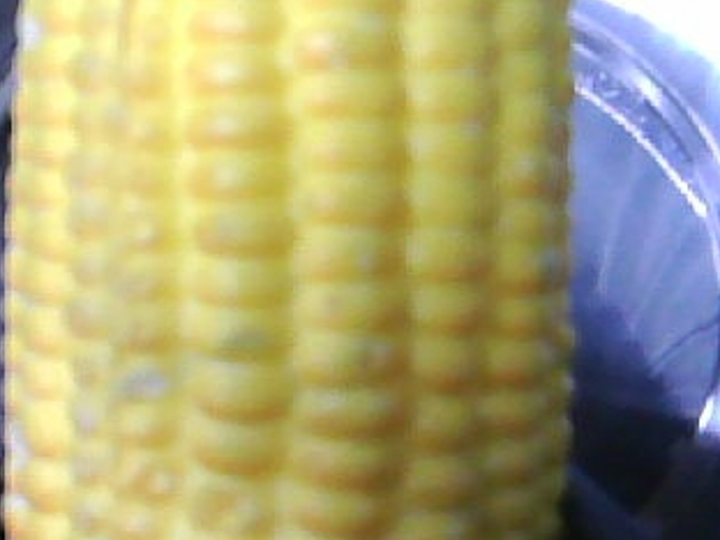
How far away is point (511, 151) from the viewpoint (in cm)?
8.5

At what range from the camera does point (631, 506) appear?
0.205 metres

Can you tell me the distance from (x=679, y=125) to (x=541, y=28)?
0.134 metres

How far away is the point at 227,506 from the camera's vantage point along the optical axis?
8.0 centimetres

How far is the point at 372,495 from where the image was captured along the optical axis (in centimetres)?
8.1

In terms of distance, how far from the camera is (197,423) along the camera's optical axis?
0.263 feet

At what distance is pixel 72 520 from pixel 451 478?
28 mm

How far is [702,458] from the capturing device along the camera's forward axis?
0.203 meters

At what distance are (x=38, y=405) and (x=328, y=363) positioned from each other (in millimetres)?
24

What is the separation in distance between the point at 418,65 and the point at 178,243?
0.070ft

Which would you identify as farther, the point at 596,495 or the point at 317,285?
the point at 596,495

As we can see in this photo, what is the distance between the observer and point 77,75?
0.084 meters

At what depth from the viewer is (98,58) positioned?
83mm

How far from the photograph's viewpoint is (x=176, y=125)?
79 millimetres

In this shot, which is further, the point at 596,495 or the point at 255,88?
the point at 596,495

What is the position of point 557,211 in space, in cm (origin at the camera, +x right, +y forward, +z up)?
(1.5, 9.0, 0.5)

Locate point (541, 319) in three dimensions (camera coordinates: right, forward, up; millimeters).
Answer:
(14, 89, -4)

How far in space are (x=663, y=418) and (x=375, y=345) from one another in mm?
137

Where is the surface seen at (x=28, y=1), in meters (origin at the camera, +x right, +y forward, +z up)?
(-0.027, 0.089, 0.022)

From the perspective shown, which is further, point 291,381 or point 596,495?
point 596,495
